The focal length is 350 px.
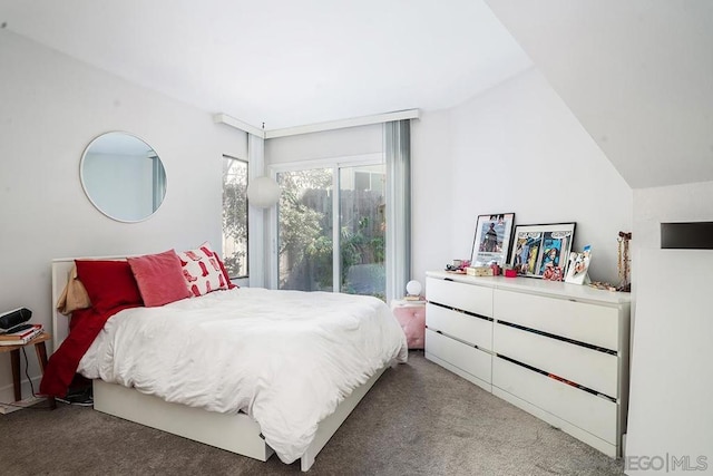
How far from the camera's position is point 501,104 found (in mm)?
3139

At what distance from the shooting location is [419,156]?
384 centimetres

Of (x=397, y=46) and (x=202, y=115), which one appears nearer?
(x=397, y=46)

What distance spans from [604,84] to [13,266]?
3.53m

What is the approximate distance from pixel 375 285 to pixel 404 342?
1.29m

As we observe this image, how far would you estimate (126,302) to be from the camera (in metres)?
2.40

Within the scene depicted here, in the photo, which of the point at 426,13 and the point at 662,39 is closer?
the point at 662,39

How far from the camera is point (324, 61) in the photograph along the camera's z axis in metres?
2.73

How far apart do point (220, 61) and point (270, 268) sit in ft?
8.42

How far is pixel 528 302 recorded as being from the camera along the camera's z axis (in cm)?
222

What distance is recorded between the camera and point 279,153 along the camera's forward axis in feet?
15.0

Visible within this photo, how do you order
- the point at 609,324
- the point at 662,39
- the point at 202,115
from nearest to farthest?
the point at 662,39 → the point at 609,324 → the point at 202,115

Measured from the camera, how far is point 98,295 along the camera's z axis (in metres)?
2.34

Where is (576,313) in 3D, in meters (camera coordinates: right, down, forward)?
(1.22, 0.42, 1.93)

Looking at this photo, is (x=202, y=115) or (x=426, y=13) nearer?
(x=426, y=13)

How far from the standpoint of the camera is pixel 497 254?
307 centimetres

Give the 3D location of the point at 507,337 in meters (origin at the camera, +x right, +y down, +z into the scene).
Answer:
(1.02, 0.67, 2.36)

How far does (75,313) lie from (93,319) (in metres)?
0.29

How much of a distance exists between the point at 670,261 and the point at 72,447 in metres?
3.08

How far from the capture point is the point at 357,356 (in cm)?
208

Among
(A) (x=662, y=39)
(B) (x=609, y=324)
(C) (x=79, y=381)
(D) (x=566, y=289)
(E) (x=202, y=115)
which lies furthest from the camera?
(E) (x=202, y=115)

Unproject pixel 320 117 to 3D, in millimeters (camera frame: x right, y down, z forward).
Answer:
(-414, -1377, 3994)

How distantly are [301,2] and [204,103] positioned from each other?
6.45 ft
